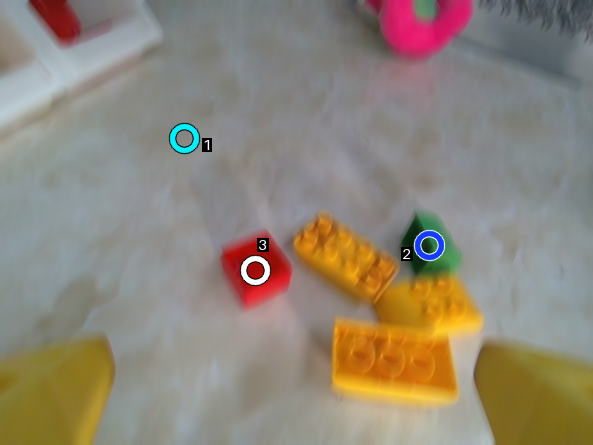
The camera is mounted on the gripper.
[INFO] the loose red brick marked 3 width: 0.035 metres.
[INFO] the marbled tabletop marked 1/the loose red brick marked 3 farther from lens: The marbled tabletop.
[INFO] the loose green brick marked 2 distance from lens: 0.234 metres.
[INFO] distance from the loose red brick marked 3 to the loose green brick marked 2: 0.112 metres.
